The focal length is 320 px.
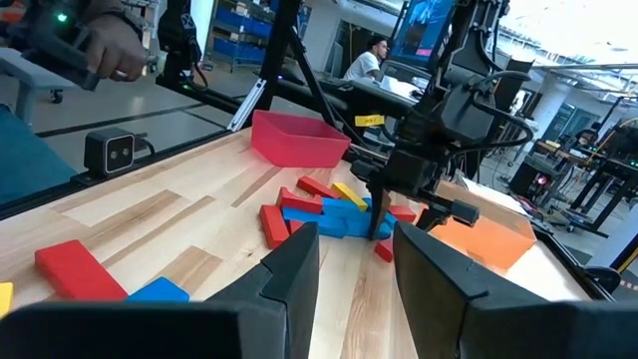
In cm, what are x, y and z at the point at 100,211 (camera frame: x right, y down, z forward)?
(-23.4, 3.1, 33.2)

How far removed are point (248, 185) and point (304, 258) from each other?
1.429 feet

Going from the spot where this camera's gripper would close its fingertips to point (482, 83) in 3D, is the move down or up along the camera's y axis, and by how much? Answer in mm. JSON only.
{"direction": "up", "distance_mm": 133}

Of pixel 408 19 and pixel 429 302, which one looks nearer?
pixel 429 302

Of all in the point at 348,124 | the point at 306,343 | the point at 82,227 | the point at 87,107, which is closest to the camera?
the point at 306,343

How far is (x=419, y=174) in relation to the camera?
0.392 meters

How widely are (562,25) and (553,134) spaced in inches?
51.02

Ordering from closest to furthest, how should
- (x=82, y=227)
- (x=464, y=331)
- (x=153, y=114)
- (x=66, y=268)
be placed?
(x=464, y=331), (x=66, y=268), (x=82, y=227), (x=153, y=114)

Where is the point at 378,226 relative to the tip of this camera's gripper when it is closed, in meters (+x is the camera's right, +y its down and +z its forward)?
(0.065, 0.046, 0.355)

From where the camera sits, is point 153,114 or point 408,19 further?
point 153,114

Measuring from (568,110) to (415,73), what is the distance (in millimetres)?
3995

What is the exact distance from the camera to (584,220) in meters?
3.759

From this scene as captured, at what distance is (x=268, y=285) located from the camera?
64mm

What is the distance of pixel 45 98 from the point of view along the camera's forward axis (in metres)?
2.304

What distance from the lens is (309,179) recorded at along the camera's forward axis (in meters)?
0.554

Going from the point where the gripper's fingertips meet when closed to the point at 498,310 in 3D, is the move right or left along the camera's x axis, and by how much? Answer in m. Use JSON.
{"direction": "right", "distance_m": 0.018}

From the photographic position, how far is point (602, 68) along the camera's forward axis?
12.517 feet

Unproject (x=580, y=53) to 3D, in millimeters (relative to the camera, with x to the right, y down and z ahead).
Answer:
(3071, -1547, 3845)

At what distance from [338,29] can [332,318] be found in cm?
424.8

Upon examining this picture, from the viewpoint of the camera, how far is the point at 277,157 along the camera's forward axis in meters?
0.592

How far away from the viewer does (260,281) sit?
2.58 inches

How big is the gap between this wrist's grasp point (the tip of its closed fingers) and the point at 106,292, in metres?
0.227

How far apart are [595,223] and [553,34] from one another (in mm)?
2312

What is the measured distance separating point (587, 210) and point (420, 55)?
3.918 metres

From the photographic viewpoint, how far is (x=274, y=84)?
2.473 feet

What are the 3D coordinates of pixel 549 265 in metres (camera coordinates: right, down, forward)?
(0.440, 0.165, 0.627)

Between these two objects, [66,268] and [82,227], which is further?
[82,227]
